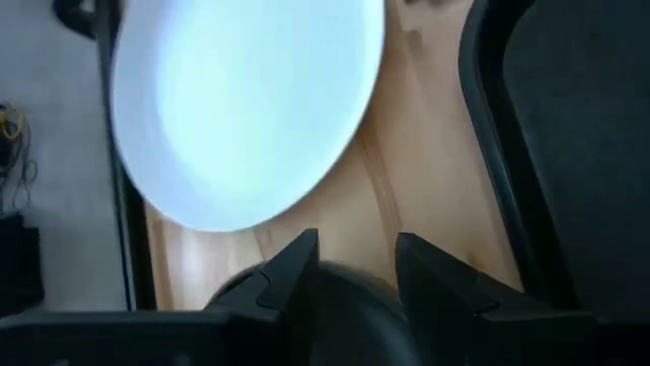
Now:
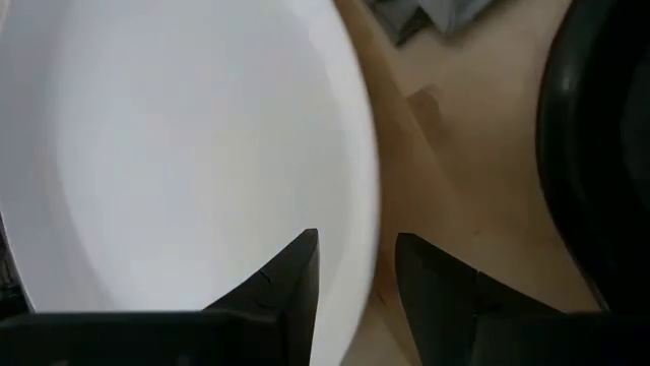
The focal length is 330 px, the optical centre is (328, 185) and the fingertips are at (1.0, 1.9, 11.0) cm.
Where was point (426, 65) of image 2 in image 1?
[419, 15]
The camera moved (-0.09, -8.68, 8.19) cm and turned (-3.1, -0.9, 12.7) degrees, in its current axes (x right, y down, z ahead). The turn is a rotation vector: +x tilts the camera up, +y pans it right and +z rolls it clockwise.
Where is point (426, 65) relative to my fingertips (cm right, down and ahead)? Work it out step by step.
Same point in image 1: (419, 15)
Lens distortion: small
With the camera's turn undone = (419, 15) rotated by (3.1, 0.9, -12.7) degrees = (384, -26)
Disparity in y = -26 - 65 = -91 px
Pixels from centre = -26 - 185 = -211 px
Depth = (focal length * move down - pixels from centre * move ahead) / disparity = (330 * (-8.68) - (-211) * 8.19) / (-91) = (-2864.4 - (-1728.09)) / (-91) = -1136.31 / (-91) = 12.5 cm
Right of the camera = (x - centre x) * depth / focal length = (426 - 328) * 12.5 / 330 = 3.7 cm
Down from the camera = (y - centre y) * depth / focal length = (65 - 185) * 12.5 / 330 = -4.5 cm
Offset = (right, down, depth) - fingertips = (3.7, -4.5, 12.5) - (1.0, 1.9, 11.0) = (2.7, -6.4, 1.5) cm
If I closed now, would that point be between the fingertips? no
